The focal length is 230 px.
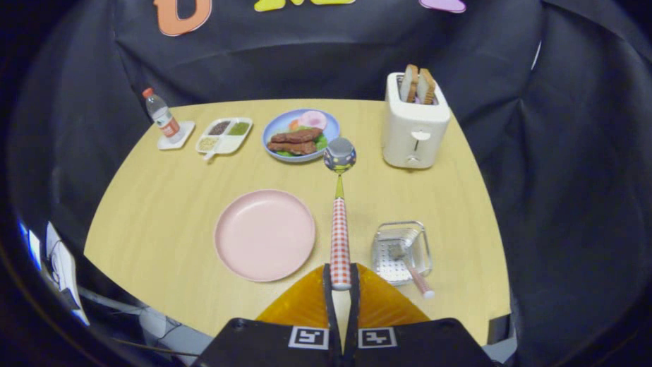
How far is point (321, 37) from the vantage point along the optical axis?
2.033 feet

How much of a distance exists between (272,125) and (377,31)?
19.81 inches

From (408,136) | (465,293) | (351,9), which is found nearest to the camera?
(465,293)

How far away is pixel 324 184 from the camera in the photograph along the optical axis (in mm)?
495

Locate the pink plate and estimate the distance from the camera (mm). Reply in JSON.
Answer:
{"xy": [264, 234], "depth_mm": 415}

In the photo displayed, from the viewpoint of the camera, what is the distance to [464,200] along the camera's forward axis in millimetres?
430

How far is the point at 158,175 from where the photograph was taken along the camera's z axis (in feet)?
1.78

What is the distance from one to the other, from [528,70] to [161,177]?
4.546 feet

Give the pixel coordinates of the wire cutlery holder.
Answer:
(401, 251)

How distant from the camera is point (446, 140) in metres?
0.56

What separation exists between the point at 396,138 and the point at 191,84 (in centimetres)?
90.7

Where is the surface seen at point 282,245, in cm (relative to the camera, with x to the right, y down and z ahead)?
(-8.1, 13.0, 39.8)

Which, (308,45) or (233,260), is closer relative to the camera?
(233,260)

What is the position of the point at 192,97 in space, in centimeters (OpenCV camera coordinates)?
(-62.8, -42.9, 83.6)

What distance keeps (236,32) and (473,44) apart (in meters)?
0.87

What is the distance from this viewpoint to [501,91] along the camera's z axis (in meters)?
0.65

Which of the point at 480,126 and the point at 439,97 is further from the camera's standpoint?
the point at 480,126

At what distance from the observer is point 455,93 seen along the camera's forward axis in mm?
722

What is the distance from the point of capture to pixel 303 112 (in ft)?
2.08

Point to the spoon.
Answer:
(340, 220)
